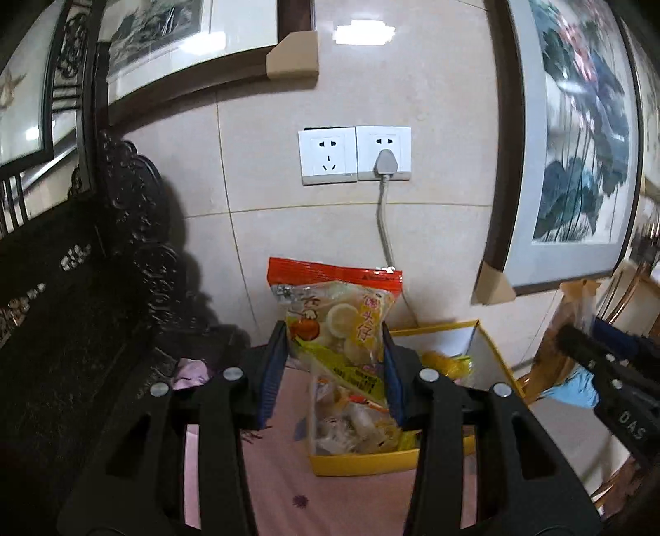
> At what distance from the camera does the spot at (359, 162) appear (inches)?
~14.0 inches
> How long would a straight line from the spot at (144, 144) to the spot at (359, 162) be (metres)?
~0.385 metres
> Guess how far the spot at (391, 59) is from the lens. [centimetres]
~28.0 centimetres
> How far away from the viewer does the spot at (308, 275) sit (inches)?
~4.7 inches
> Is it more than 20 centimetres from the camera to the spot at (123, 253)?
yep
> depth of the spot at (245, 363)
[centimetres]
~8.3 centimetres
